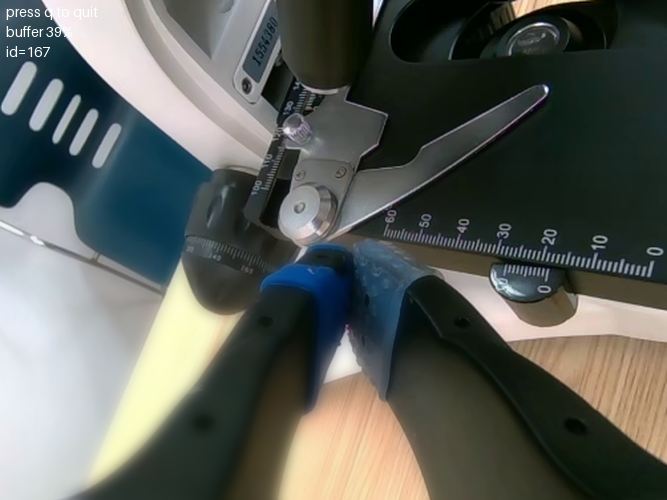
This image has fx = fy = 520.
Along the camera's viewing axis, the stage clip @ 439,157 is 0.14 m out.
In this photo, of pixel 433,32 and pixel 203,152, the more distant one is pixel 203,152.
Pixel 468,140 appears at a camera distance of 0.13 m.
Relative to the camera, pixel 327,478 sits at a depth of 0.31 m.
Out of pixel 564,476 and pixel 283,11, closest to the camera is pixel 564,476.
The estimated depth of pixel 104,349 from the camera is 1.11 m.
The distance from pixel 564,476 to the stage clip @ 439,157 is 0.09 m.
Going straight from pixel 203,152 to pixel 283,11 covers 0.12 m.
